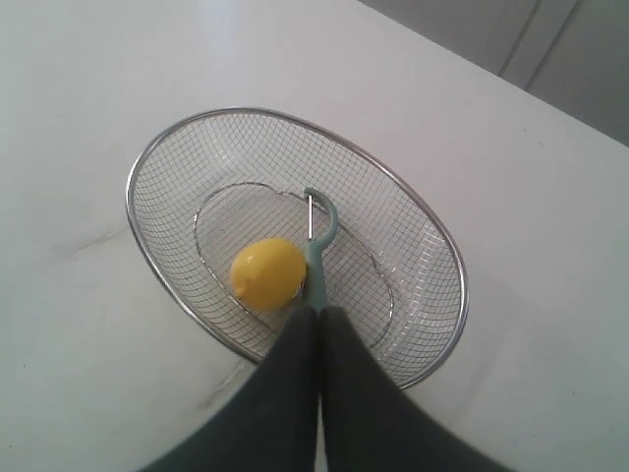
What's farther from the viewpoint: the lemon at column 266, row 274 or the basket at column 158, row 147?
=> basket
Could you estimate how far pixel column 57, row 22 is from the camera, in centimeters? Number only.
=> 62.3
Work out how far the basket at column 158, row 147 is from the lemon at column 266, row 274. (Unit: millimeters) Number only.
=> 165
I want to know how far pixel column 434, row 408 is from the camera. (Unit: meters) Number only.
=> 0.396
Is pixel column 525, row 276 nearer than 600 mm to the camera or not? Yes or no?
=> Yes.
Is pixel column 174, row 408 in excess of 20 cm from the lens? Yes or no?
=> Yes.
